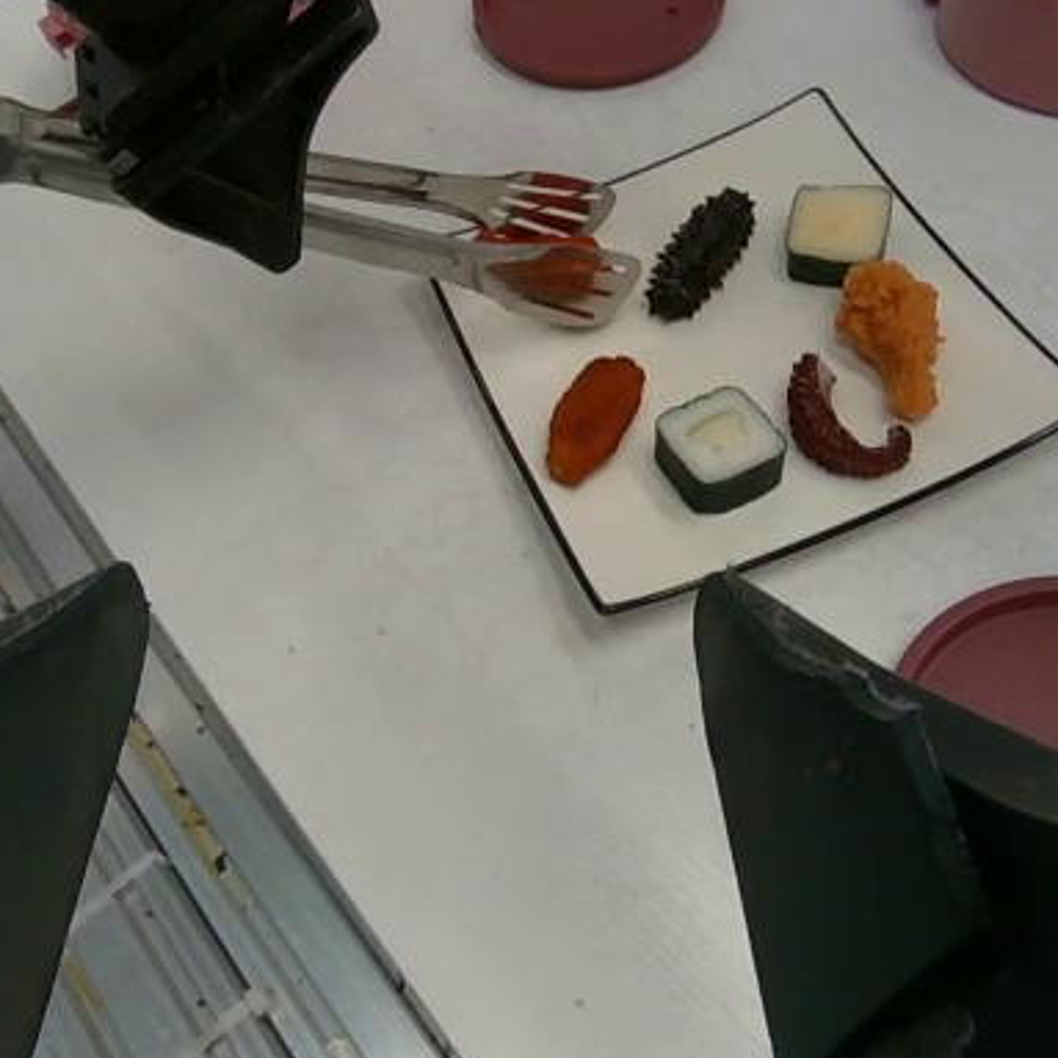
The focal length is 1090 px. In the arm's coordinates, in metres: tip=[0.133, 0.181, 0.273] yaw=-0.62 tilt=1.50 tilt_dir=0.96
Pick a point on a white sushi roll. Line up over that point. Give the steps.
White sushi roll: pixel (722, 451)
Spot straight below the gripper: (564, 964)
Error right in the picture ≈ 0.072 m
Error up in the picture ≈ 0.176 m
Picture right, in the arm's axes = (cos(yaw), sin(yaw)) = (cos(-0.62), sin(-0.62)) = (0.814, -0.581)
Picture up, in the arm's axes = (-sin(yaw), cos(yaw)) = (0.581, 0.814)
Move = error right × picture right + error up × picture up = 0.072 × (0.814, -0.581) + 0.176 × (0.581, 0.814) = (0.161, 0.101) m
Target = tip + move = (0.133, 0.181) + (0.161, 0.101) = (0.294, 0.282) m
Length of the move = √(0.161² + 0.101²) = 0.190 m
Lined up already (within 0.02 m)? 0.190 ≥ 0.02, so no
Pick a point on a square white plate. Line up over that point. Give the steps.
Square white plate: pixel (636, 542)
Spot straight below the gripper: (564, 964)
Error right in the picture ≈ 0.037 m
Error up in the picture ≈ 0.149 m
Picture right, in the arm's axes = (cos(yaw), sin(yaw)) = (cos(-0.62), sin(-0.62)) = (0.814, -0.581)
Picture up, in the arm's axes = (-sin(yaw), cos(yaw)) = (0.581, 0.814)
Move = error right × picture right + error up × picture up = 0.037 × (0.814, -0.581) + 0.149 × (0.581, 0.814) = (0.117, 0.100) m
Target = tip + move = (0.133, 0.181) + (0.117, 0.100) = (0.250, 0.281) m
Length of the move = √(0.117² + 0.100²) = 0.154 m
Lined up already (within 0.02 m)? 0.154 ≥ 0.02, so no
